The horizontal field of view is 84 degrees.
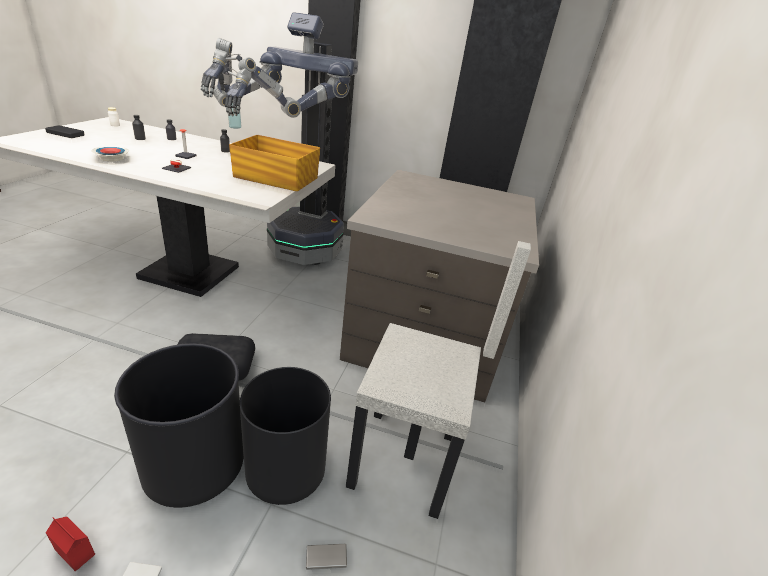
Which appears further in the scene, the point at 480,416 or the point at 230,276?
the point at 230,276

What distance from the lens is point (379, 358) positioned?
1494 millimetres

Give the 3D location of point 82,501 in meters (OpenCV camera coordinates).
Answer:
(-1.018, 0.721, 1.449)

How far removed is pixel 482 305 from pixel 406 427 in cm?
62.9

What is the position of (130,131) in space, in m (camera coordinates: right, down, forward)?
(-1.507, -0.930, 2.551)

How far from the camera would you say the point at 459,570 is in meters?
1.412

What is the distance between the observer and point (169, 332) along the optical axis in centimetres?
221.4

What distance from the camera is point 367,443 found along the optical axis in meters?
1.788

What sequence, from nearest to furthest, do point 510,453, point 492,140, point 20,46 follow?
1. point 510,453
2. point 492,140
3. point 20,46

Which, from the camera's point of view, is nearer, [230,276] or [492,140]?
[492,140]

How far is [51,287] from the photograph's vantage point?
7.901ft

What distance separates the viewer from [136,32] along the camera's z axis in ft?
10.359

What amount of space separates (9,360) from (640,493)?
7.990 ft

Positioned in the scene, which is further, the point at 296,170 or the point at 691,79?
the point at 296,170

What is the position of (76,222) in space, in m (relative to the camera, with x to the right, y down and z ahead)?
(-2.204, -0.470, 3.076)

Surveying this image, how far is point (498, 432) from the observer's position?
1925mm

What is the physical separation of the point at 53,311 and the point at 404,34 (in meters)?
2.563

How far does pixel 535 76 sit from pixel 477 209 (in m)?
0.873

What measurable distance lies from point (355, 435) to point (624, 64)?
1.781m

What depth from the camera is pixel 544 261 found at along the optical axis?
2.383m

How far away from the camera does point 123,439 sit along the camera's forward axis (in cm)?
166.4

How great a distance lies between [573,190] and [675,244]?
1287mm

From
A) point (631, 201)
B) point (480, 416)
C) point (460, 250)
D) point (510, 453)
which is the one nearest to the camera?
point (631, 201)
